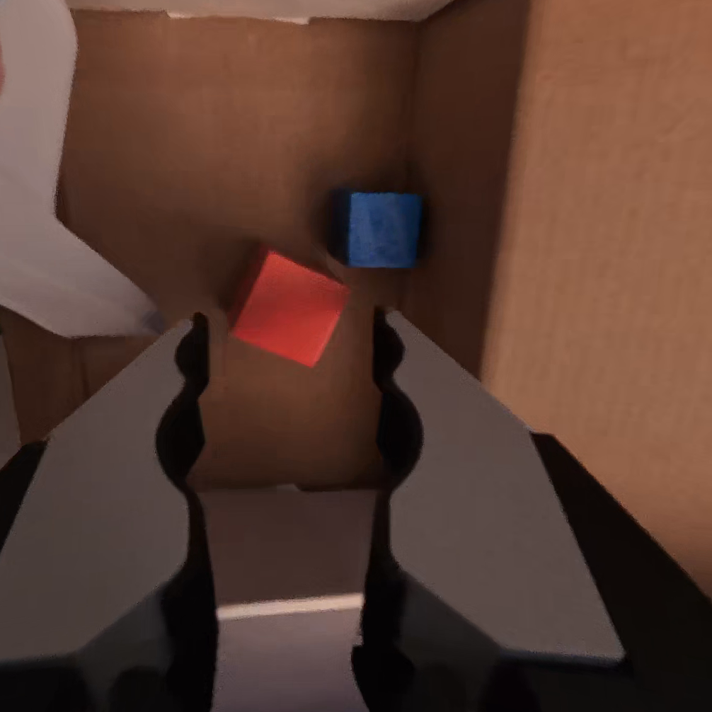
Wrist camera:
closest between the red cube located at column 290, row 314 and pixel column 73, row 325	pixel column 73, row 325
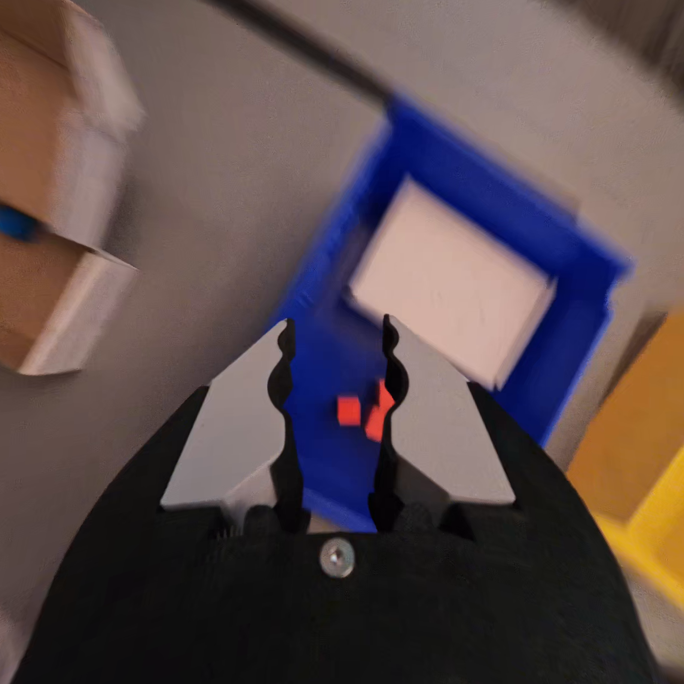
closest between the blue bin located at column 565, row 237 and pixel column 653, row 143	the blue bin located at column 565, row 237
